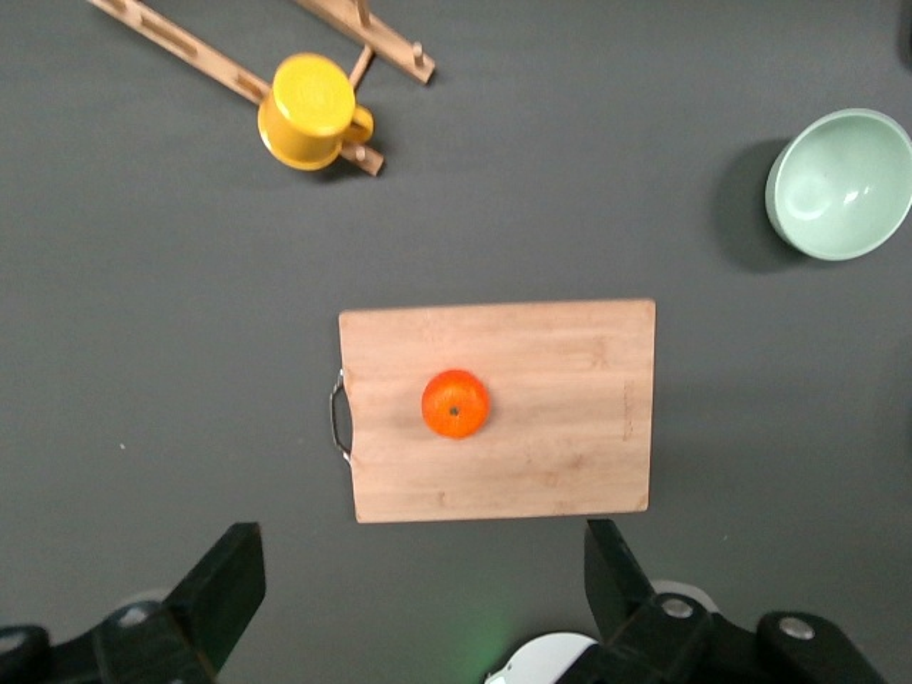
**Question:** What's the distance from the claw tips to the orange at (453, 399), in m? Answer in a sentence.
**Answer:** Measured from the fingertips, the orange at (453, 399) is 0.37 m away.

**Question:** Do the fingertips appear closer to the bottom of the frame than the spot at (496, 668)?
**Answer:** No.

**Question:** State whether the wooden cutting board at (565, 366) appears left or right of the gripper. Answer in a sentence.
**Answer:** Relative to the gripper, the wooden cutting board at (565, 366) is on the right.

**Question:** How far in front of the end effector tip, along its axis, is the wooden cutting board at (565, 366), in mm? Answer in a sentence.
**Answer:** Only counting the approach direction, the wooden cutting board at (565, 366) is forward of the fingertip plane by 426 mm.

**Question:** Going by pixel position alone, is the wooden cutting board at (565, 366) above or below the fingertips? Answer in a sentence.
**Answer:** In the shot, the wooden cutting board at (565, 366) is above the fingertips.

